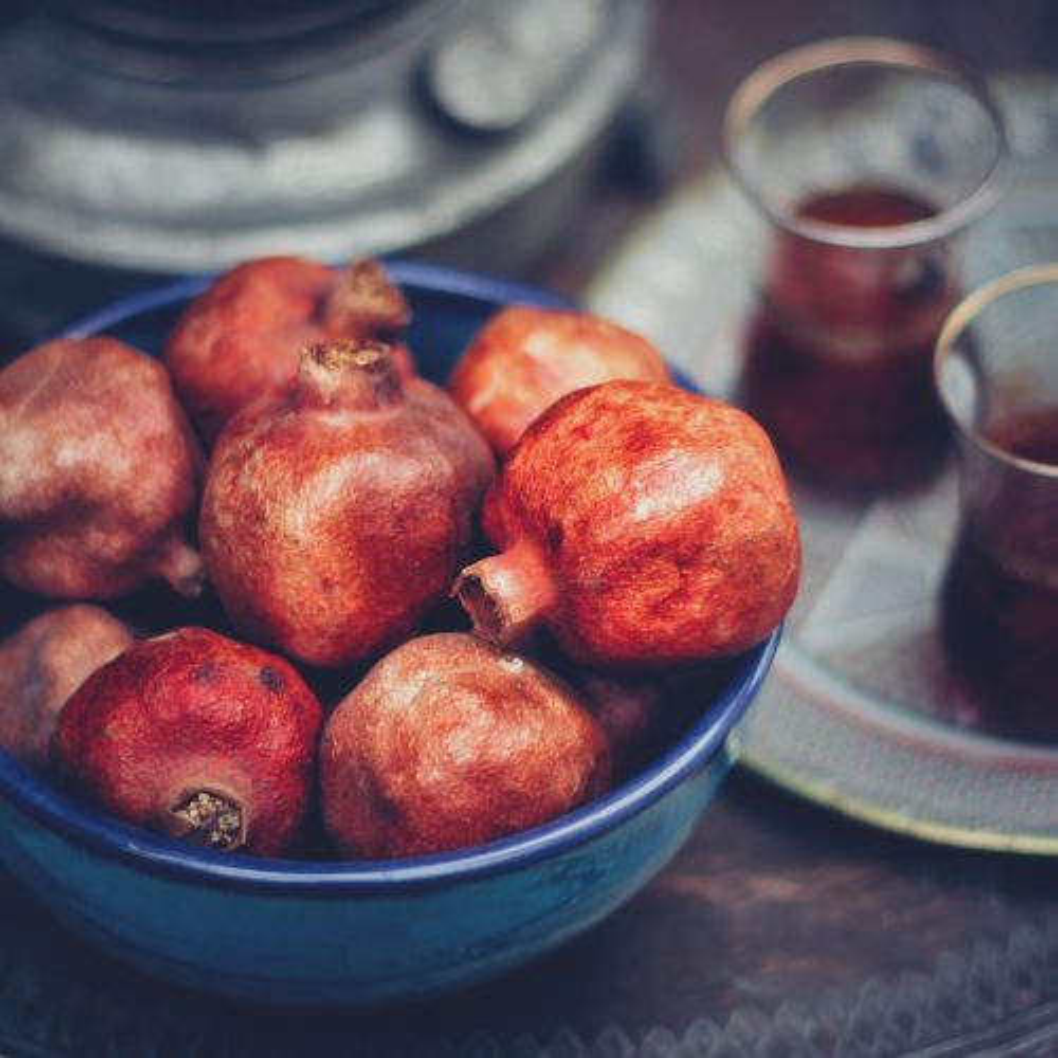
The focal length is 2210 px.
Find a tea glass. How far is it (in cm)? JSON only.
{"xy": [855, 246], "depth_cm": 45.3}
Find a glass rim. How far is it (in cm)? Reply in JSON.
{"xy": [879, 58], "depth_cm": 50.5}
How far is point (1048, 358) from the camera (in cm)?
44.6
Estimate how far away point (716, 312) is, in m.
0.490
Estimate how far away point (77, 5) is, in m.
0.470
